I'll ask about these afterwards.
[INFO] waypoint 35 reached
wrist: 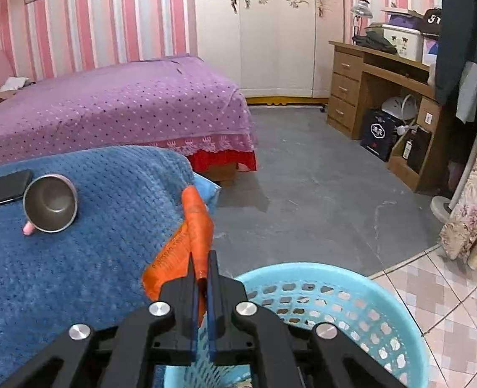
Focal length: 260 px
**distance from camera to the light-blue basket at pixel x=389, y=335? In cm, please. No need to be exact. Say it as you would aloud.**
Twenty-two centimetres.

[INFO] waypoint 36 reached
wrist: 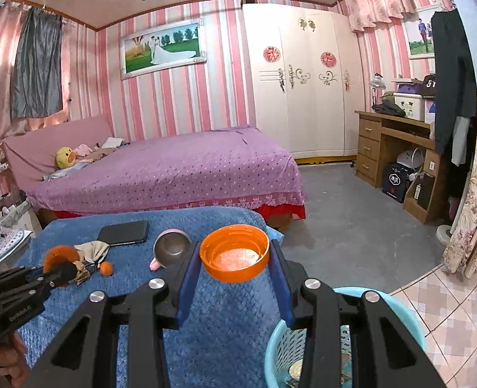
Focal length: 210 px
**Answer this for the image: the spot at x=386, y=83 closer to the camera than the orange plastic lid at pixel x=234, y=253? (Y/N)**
N.

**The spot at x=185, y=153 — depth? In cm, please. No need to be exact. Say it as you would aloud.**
One hundred forty-four centimetres.

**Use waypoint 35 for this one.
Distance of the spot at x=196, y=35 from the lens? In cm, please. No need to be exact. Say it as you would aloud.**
One hundred ninety-five centimetres.

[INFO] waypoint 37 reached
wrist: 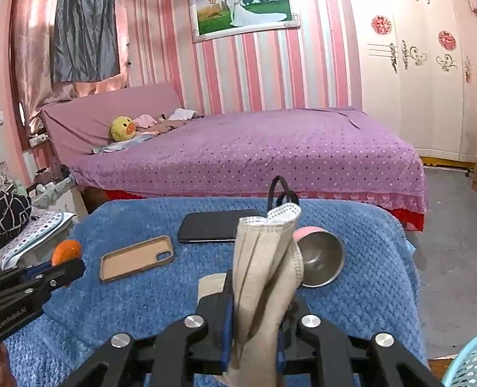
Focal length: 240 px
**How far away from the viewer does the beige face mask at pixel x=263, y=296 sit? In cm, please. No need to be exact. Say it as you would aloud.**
Nine centimetres.

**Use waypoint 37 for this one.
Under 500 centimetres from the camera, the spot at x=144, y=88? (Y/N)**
Y.

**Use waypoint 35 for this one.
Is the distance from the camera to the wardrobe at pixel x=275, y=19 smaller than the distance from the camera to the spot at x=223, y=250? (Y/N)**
N.

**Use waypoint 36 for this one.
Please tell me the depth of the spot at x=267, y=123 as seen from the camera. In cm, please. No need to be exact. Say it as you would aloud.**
Two hundred thirty-two centimetres.

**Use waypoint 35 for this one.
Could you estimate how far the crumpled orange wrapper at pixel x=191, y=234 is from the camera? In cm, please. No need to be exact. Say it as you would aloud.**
Twelve centimetres.

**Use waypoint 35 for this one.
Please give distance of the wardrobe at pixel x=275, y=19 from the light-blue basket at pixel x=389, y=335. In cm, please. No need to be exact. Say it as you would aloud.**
Two hundred fifty-four centimetres.

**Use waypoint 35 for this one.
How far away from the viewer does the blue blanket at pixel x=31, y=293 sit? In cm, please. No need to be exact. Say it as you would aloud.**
Twenty-one centimetres.

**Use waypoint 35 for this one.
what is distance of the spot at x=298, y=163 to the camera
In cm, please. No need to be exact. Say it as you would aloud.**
One hundred fifty-two centimetres.

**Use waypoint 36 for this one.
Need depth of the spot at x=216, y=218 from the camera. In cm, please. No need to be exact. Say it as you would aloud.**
Fifty-three centimetres.

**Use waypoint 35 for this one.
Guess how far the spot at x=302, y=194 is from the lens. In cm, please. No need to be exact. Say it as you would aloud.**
One hundred twenty-seven centimetres.

